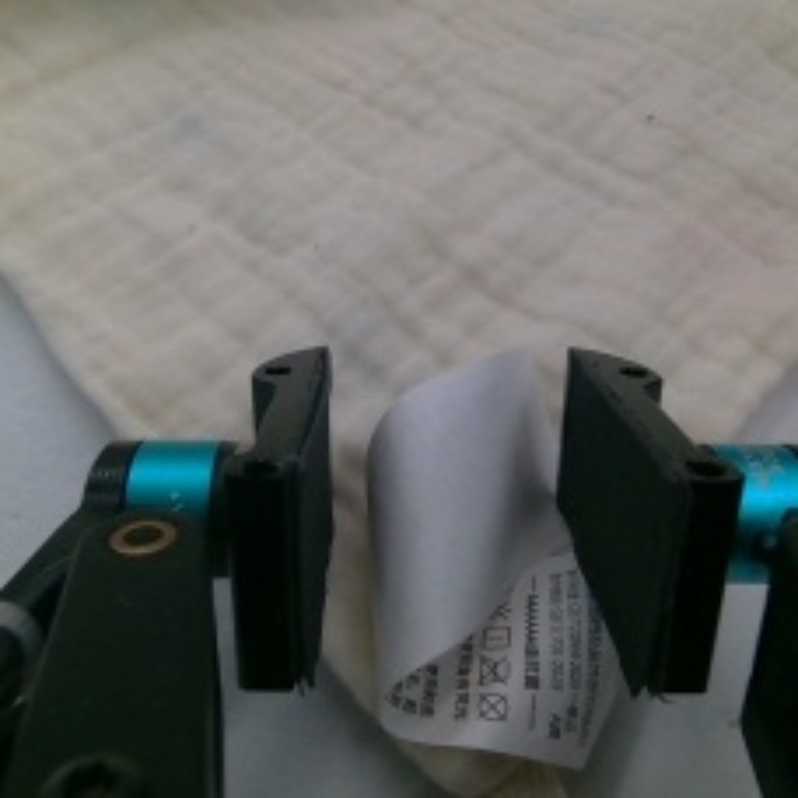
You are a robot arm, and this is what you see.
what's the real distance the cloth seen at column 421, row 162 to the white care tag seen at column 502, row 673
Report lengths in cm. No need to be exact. 9 centimetres
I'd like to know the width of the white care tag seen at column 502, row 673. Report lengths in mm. 23 millimetres
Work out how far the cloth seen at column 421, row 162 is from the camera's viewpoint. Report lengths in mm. 142 millimetres
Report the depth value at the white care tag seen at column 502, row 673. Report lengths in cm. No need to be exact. 8 centimetres
